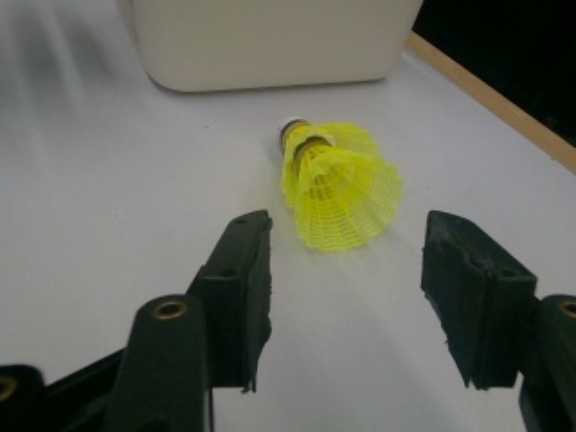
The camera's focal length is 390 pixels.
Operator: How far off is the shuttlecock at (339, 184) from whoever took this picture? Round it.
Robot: 25 cm
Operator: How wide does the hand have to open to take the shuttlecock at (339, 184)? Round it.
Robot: 7 cm
